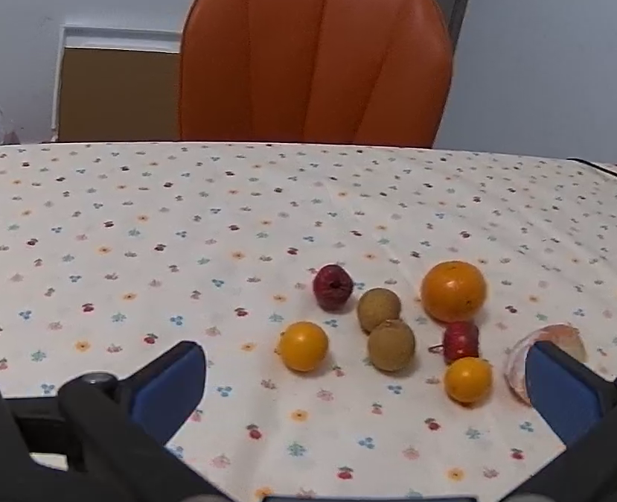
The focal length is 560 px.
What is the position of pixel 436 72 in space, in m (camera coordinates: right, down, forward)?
(0.223, -0.314, 0.922)

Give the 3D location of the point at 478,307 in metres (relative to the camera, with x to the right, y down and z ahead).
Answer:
(0.103, 0.036, 0.326)

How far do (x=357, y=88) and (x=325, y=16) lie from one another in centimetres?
15.0

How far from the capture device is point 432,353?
0.311 meters

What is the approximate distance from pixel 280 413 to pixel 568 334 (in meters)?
0.182

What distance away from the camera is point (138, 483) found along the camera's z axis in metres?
0.069

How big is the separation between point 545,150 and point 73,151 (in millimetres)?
1365

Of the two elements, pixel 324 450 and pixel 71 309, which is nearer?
pixel 324 450

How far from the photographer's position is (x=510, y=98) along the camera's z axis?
1.626 m

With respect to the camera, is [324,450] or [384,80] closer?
[324,450]

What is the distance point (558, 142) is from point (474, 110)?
1.578 ft

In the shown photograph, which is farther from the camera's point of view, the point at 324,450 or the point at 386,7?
the point at 386,7

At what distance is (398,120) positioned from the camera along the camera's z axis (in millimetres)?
977

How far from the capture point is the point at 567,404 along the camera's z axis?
11.0 cm

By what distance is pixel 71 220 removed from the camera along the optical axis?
370 millimetres

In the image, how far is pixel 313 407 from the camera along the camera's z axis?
0.268 m

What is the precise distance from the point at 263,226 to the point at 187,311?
11.1cm

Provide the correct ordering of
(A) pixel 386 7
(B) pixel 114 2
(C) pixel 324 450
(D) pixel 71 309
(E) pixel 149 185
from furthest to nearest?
1. (B) pixel 114 2
2. (A) pixel 386 7
3. (E) pixel 149 185
4. (D) pixel 71 309
5. (C) pixel 324 450

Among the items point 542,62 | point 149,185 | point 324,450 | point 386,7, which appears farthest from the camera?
point 542,62

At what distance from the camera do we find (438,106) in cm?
94.5

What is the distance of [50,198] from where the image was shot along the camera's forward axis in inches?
15.24

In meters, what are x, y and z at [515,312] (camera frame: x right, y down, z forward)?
(0.139, 0.043, 0.355)

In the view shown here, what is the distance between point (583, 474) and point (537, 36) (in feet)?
5.511
